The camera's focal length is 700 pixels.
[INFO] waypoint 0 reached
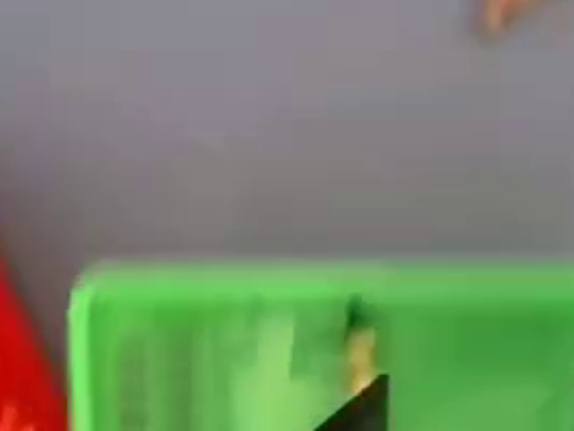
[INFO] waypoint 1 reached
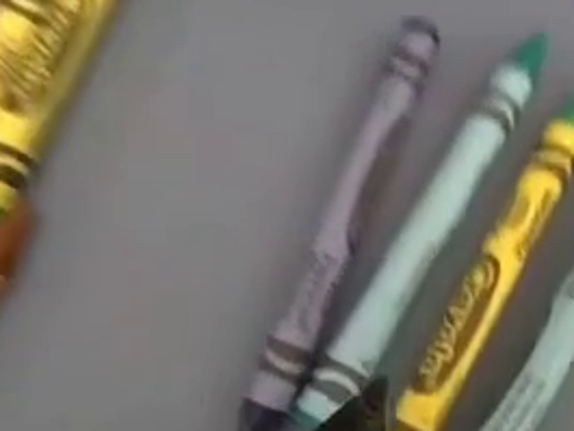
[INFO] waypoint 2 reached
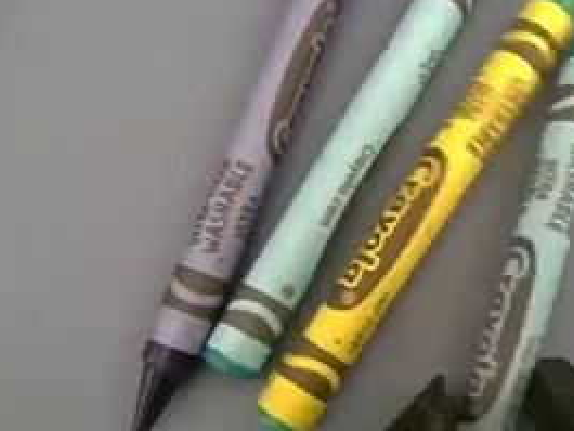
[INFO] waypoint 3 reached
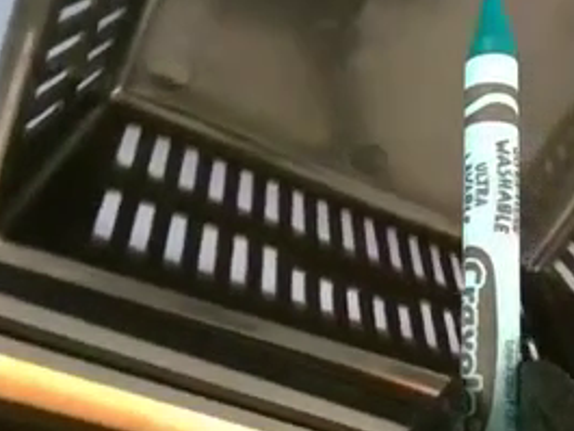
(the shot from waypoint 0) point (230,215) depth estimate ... 22.7 cm
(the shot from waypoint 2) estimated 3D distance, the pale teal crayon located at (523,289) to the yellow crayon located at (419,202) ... 2.0 cm
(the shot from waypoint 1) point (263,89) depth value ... 14.4 cm
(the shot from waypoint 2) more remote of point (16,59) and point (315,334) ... point (16,59)
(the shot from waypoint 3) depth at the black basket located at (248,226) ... 16.8 cm
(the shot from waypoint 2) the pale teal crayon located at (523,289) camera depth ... 9.9 cm
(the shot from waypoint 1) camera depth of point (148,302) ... 13.4 cm
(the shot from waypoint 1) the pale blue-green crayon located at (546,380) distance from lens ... 12.2 cm
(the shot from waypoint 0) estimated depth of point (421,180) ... 21.6 cm
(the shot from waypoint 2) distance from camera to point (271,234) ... 10.8 cm
